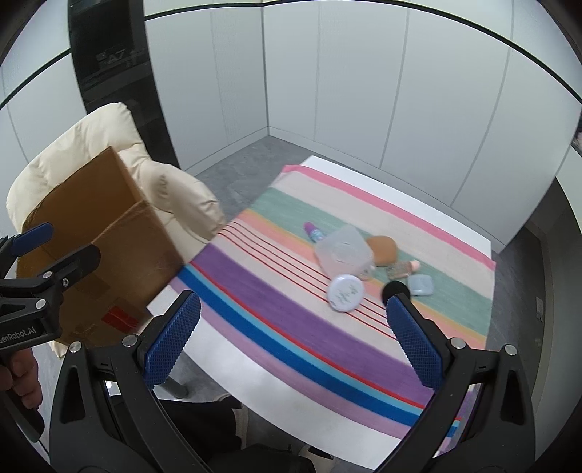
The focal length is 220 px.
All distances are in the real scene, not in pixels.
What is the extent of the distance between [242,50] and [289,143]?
0.75 meters

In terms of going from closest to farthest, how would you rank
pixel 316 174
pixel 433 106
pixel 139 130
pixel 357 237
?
pixel 357 237 < pixel 316 174 < pixel 433 106 < pixel 139 130

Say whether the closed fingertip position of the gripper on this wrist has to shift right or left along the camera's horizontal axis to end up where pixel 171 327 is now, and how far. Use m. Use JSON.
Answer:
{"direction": "left", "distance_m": 0.051}

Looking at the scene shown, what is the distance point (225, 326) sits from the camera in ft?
1.00

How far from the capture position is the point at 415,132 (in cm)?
91.4

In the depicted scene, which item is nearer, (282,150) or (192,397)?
(192,397)

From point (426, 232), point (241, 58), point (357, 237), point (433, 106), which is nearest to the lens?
point (357, 237)

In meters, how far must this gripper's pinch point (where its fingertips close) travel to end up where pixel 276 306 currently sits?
0.22

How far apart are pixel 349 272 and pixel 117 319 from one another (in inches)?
15.86

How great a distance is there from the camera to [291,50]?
1.02m

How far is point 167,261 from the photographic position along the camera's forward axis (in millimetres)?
334

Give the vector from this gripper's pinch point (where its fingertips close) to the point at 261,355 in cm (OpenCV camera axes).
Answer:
(-4.4, 14.2, 15.0)

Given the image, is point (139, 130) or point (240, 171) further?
point (240, 171)

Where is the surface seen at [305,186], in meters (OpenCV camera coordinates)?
(0.030, -0.097, 0.507)

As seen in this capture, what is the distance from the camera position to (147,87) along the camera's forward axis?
753 millimetres

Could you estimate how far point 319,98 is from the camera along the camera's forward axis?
1150 mm

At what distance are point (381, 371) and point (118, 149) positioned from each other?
0.79 m

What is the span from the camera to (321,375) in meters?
0.26

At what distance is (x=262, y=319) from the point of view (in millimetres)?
315

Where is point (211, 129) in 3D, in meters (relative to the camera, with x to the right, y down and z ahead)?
(-0.496, -0.609, 1.215)

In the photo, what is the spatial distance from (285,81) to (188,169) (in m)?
0.82

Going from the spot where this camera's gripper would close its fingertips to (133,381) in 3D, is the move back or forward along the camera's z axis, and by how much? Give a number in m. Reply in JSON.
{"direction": "back", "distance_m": 0.087}

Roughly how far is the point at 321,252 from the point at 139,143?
589 mm

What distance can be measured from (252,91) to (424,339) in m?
1.58

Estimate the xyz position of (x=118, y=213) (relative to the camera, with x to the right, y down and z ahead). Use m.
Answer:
(-0.437, -0.039, 0.440)

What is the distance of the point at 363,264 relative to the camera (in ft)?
1.07

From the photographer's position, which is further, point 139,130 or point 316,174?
point 139,130
